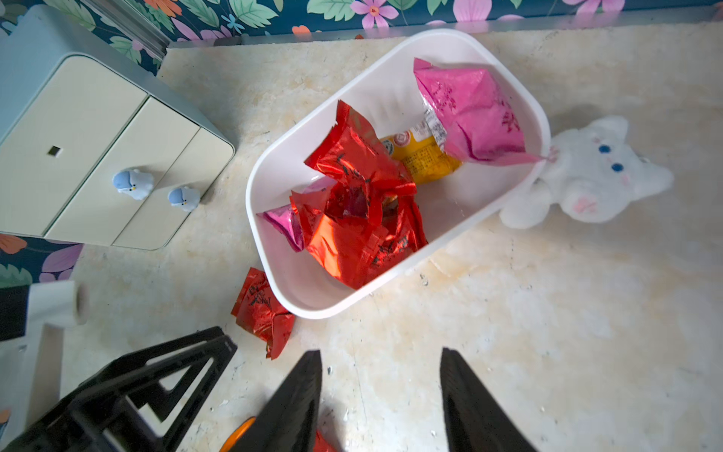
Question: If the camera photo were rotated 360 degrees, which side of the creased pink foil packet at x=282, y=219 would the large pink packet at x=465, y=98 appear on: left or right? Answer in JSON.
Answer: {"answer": "right"}

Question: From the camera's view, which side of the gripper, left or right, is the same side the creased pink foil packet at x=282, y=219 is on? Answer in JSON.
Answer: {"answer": "left"}

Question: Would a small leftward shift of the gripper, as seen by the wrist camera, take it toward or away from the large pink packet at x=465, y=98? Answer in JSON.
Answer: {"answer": "away from"}

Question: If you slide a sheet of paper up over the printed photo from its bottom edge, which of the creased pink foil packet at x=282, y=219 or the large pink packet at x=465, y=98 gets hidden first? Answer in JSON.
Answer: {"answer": "the creased pink foil packet"}

